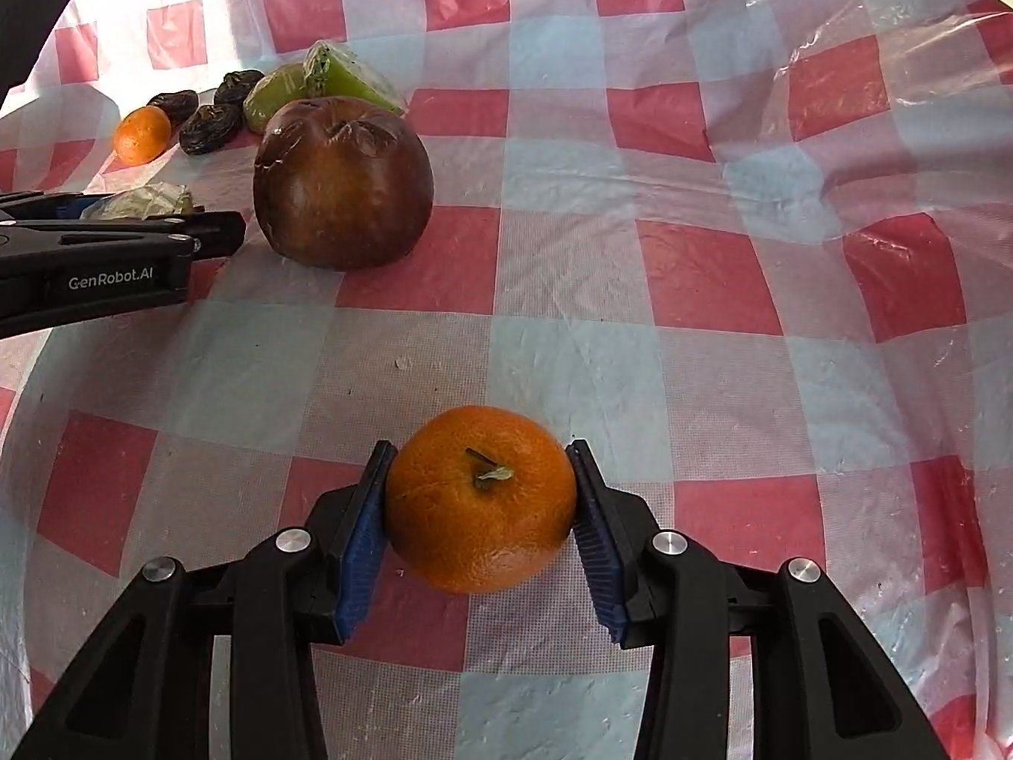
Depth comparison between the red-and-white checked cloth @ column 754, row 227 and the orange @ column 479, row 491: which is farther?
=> red-and-white checked cloth
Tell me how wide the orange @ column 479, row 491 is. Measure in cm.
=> 4.0
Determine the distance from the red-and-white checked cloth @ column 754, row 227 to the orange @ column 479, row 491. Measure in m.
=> 0.179
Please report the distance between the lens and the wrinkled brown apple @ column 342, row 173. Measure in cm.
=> 12.6
